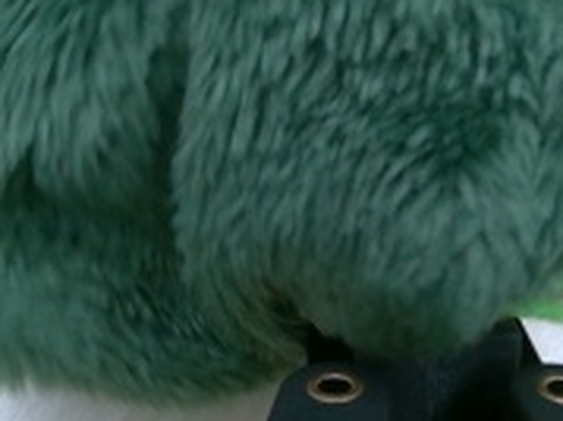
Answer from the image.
[request] The surface at (x=501, y=366) — depth?
[reply] About 7.8 centimeters
[request] Give me the depth of the surface at (x=363, y=32).
[reply] About 7.3 centimeters
[request] Looking at this photo, what's the depth of the surface at (x=67, y=268)?
[reply] About 9.0 centimeters
